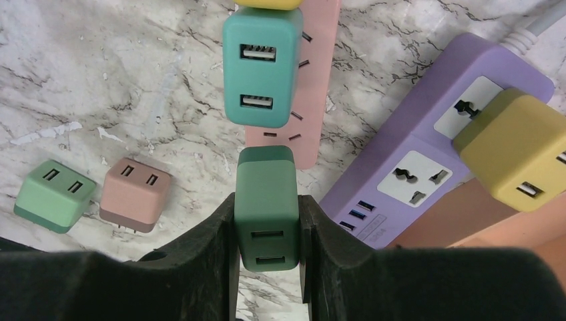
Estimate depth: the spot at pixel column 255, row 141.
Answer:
Roughly 17.2 centimetres from the viewpoint.
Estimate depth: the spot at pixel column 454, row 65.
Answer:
Roughly 14.9 centimetres from the viewpoint.
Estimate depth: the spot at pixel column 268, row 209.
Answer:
Roughly 11.3 centimetres from the viewpoint.
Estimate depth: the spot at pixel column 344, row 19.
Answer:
Roughly 15.7 centimetres from the viewpoint.
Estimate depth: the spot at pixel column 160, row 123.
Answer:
Roughly 19.9 centimetres from the viewpoint.
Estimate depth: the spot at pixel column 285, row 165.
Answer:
Roughly 12.9 centimetres from the viewpoint.
